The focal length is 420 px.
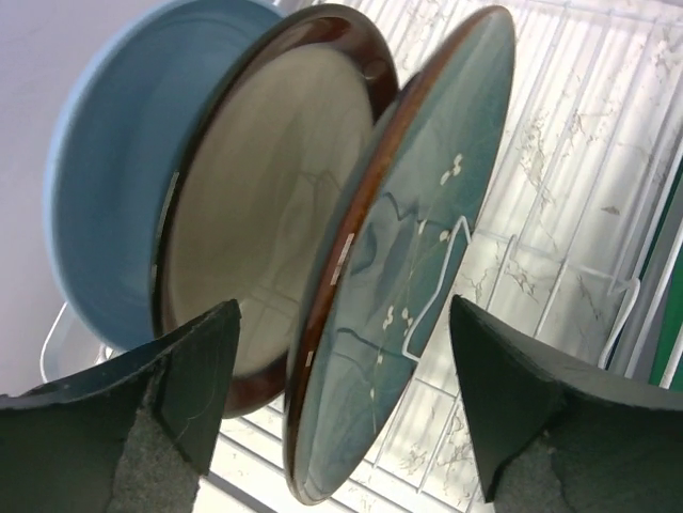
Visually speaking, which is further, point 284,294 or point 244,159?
point 284,294

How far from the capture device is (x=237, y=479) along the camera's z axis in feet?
1.01

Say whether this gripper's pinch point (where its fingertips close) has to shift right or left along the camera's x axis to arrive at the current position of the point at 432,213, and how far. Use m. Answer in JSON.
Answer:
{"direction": "right", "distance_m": 0.038}

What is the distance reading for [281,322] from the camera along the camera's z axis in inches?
9.16

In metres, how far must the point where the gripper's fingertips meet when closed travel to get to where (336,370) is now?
0.02

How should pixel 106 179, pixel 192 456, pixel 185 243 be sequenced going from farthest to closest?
1. pixel 106 179
2. pixel 185 243
3. pixel 192 456

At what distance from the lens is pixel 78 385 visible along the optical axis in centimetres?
7.6

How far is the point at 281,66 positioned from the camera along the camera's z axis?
16.1cm

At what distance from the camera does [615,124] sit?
1.008ft

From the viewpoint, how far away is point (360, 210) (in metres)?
0.10

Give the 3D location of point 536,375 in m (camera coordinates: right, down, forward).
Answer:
(0.037, 0.023, 0.081)

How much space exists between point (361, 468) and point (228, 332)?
0.20 metres

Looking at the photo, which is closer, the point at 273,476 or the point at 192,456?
the point at 192,456

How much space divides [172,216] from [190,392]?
49 millimetres

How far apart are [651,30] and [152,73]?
36.0cm

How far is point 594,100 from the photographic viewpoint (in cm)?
31.4

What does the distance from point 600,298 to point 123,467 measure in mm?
301

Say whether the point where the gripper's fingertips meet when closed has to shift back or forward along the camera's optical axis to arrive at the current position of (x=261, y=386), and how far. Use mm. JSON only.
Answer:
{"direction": "forward", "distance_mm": 64}

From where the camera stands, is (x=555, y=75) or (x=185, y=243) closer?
(x=185, y=243)

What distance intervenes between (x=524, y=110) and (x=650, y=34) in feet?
0.36

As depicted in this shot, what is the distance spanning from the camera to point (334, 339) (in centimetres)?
11.9

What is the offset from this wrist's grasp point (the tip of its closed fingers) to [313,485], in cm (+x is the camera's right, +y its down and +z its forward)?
(-1.1, 6.4, 0.2)

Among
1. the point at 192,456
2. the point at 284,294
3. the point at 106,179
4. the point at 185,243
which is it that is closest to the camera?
the point at 192,456

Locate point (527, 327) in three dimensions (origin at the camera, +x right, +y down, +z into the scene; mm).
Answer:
(126, 49, 290)

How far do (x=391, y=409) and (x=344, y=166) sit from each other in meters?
0.15

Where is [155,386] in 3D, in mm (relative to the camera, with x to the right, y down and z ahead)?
(-39, 26, 85)

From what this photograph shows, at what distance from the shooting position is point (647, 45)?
315mm
